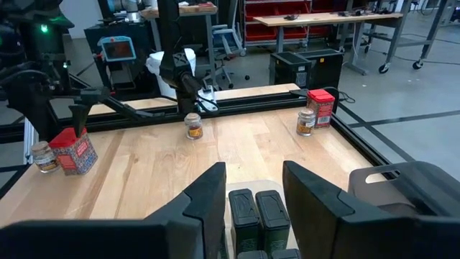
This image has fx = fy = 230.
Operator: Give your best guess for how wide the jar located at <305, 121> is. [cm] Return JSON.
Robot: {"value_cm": 4.1}
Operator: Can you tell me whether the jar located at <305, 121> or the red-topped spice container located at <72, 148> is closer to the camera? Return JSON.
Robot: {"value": "red-topped spice container"}
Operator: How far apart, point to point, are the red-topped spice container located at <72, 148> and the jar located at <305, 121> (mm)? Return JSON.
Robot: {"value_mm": 498}
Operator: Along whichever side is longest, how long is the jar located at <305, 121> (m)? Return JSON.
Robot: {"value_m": 0.064}
